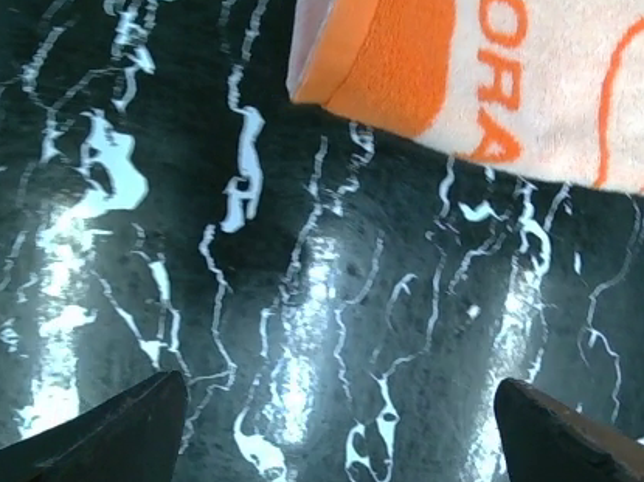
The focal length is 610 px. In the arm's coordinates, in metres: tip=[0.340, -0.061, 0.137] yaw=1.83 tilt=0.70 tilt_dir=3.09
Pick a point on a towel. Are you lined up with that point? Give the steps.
Towel: at (633, 64)
Where the gripper would land if it went straight down: (271, 297)
Offset right in the picture ≈ 0.164 m
Offset up in the picture ≈ 0.107 m
Picture right, in the arm's axes = (cos(yaw), sin(yaw)) = (cos(1.83), sin(1.83)) = (-0.256, 0.967)
Picture up, in the arm's axes = (-sin(yaw), cos(yaw)) = (-0.967, -0.256)
Move = offset right × picture right + offset up × picture up = 0.164 × (-0.256, 0.967) + 0.107 × (-0.967, -0.256) = (-0.145, 0.131) m
New position = tip + move = (0.340, -0.061) + (-0.145, 0.131) = (0.195, 0.070) m
Distance to move = √((-0.145)² + 0.131²) = 0.195 m
Lined up (within 0.02 m)? 0.195 ≥ 0.02, so no
